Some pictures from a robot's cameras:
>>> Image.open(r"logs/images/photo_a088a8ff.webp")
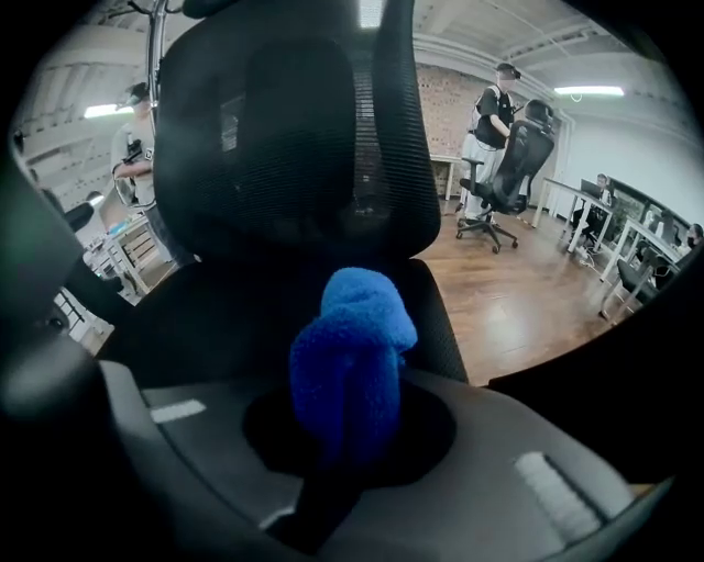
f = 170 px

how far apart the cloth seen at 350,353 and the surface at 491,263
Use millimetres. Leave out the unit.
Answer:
1479
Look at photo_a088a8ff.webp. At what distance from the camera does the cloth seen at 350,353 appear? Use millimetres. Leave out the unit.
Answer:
62
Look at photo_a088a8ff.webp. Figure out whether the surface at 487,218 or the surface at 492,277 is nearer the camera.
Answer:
surface at 492,277
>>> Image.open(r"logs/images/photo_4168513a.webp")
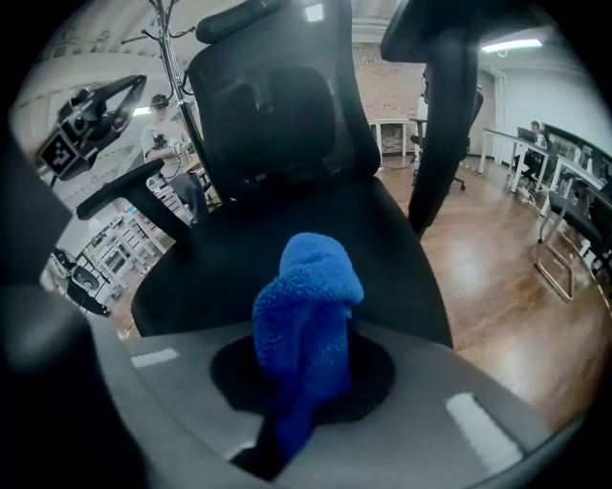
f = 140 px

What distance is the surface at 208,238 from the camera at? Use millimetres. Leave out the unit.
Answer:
305
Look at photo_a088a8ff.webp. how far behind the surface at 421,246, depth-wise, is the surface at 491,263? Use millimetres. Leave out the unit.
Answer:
855
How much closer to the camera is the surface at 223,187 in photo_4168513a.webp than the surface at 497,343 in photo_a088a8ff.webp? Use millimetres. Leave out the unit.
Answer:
178
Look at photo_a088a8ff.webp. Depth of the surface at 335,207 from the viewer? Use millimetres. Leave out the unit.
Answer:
191
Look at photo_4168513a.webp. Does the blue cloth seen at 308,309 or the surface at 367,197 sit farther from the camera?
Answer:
surface at 367,197
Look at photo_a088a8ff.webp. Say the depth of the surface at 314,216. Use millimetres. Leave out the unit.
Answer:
204
